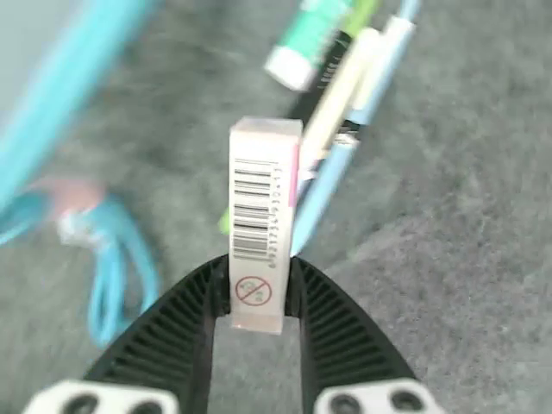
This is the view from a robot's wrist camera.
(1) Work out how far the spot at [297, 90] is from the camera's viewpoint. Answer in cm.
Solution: 19.6 cm
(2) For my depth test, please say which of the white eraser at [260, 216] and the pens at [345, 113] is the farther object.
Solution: the pens
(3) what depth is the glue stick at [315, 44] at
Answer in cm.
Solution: 17.8 cm
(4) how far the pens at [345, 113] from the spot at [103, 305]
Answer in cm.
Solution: 16.5 cm
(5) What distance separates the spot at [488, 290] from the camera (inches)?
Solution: 9.0 in
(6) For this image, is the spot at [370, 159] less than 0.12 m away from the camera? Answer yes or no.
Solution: no
